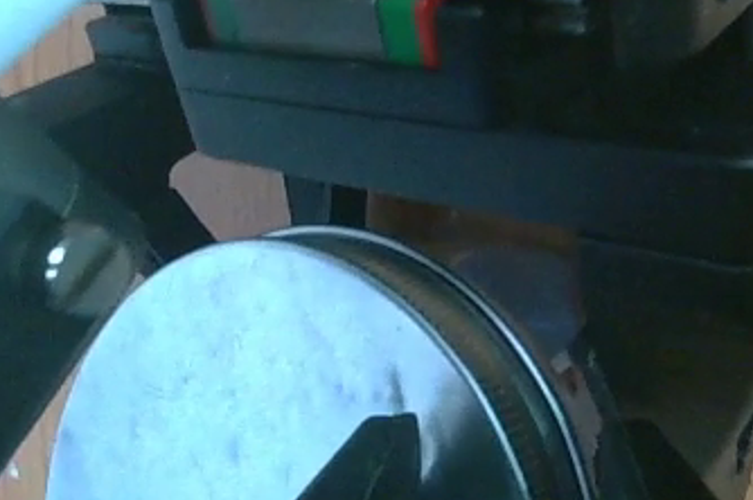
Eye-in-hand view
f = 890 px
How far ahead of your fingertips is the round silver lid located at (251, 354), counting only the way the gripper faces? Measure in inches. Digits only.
0.7
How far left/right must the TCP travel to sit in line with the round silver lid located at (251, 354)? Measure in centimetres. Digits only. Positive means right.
-3.3
